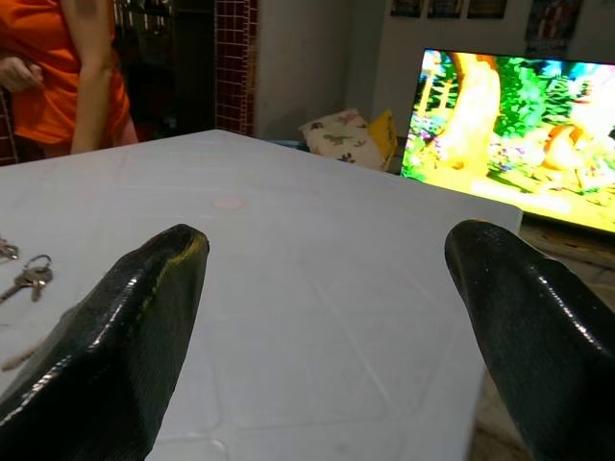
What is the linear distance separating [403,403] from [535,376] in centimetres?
23.6

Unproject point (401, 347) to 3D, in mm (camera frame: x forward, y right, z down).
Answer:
(334, 81, 106)

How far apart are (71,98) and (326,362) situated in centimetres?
94.0

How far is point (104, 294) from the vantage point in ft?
0.215

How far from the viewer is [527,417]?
7.1 centimetres

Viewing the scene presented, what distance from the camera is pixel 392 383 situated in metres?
0.295

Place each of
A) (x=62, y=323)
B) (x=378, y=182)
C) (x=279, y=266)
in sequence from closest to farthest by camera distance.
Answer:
(x=62, y=323) → (x=279, y=266) → (x=378, y=182)

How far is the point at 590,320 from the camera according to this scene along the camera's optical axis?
0.060 meters

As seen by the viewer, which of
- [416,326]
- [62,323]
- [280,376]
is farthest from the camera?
[416,326]

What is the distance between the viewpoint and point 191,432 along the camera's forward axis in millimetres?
245

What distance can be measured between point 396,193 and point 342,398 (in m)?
0.580

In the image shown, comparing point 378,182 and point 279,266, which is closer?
point 279,266

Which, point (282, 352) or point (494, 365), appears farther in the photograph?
point (282, 352)

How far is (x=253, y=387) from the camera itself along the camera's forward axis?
282 millimetres

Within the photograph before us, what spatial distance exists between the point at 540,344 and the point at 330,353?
0.270m

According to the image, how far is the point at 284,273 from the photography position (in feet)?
1.418

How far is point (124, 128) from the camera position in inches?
40.98

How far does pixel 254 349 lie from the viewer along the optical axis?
1.044ft

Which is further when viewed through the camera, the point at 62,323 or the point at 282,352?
the point at 282,352

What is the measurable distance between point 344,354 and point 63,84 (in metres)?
0.954

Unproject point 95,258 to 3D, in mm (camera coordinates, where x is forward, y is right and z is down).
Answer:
(419, -226, 38)

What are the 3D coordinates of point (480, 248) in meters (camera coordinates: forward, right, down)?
(0.087, 0.039, 0.006)

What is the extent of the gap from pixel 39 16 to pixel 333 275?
911 millimetres
